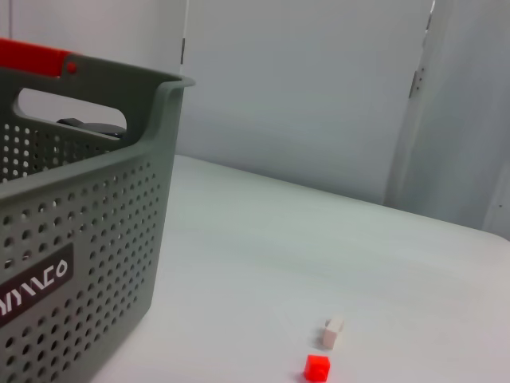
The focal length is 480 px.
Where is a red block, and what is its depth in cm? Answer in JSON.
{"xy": [317, 365], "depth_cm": 35.7}
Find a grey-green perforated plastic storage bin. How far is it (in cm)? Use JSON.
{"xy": [82, 221], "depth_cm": 25.7}
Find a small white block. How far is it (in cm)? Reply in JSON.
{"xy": [333, 329], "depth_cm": 40.4}
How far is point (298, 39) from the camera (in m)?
0.812
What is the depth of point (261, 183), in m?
0.821
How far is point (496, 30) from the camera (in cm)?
75.8
